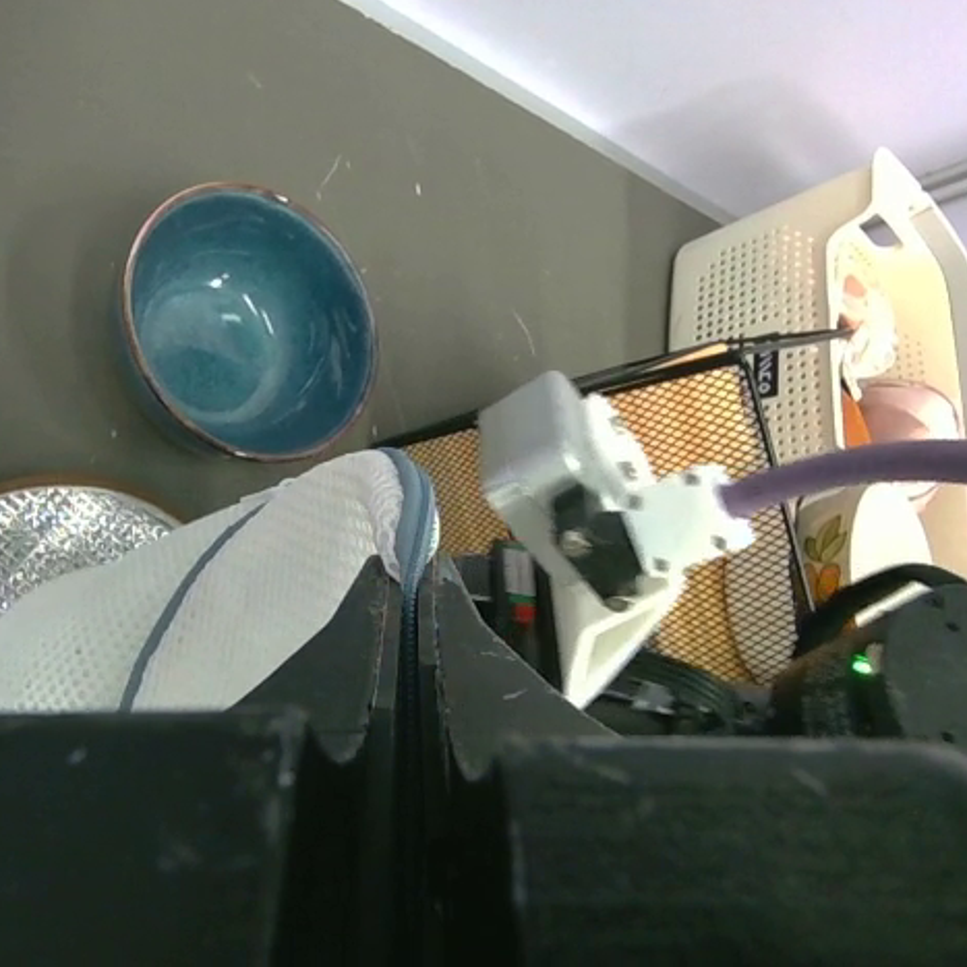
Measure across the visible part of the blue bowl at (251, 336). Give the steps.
True span ≈ 13.4 cm
Edge pixels: (248, 187), (248, 456)
Apparent span = 456 − 187 = 269 px
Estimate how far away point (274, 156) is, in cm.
49.7
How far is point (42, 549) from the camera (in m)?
0.35
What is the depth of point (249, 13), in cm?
50.0
